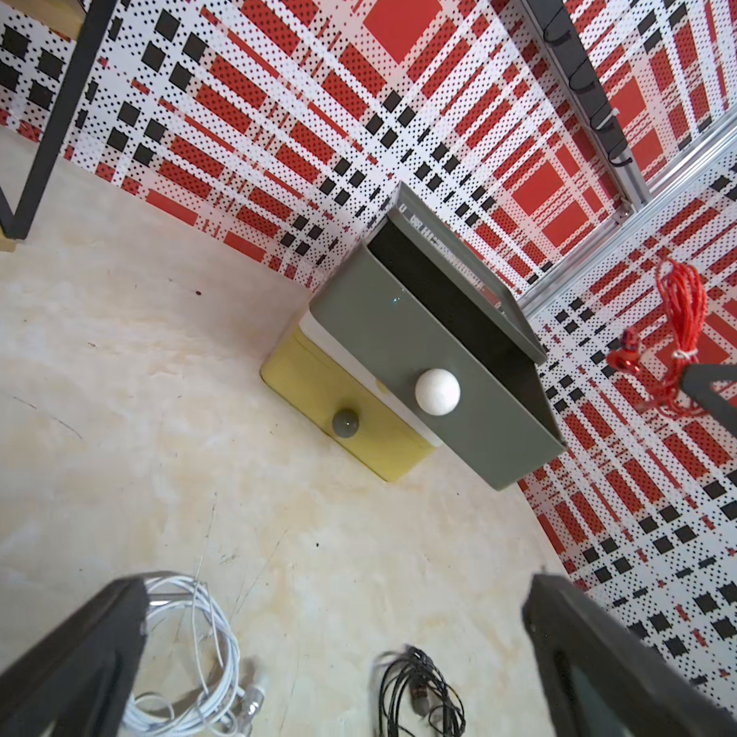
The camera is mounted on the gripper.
Looking at the image, how far left or right of the fingertips is the grey top drawer near (381,323) (millimeters)? Roughly is fine. Number only. Use signs: + is right.
Answer: +30
Looking at the image, how far left or right of the fingertips is the mustard bottom drawer near (303,374) (millimeters)? Roughly is fine. Number only. Positive means right.
Answer: -34
